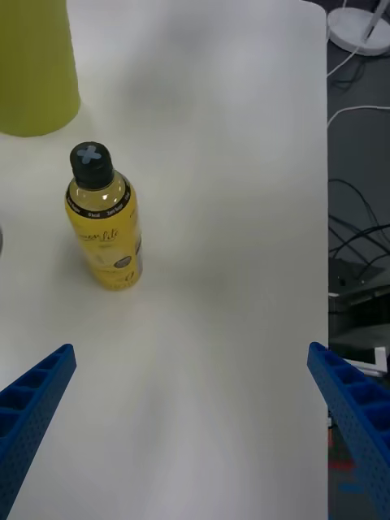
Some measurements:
Please work out how wide the bottle at (101, 208) is.
The bottle at (101, 208) is approximately 2.3in in width.
Judging by the image, how wide do you think the dark cap at (91, 165) is?
The dark cap at (91, 165) is approximately 1.1in in width.
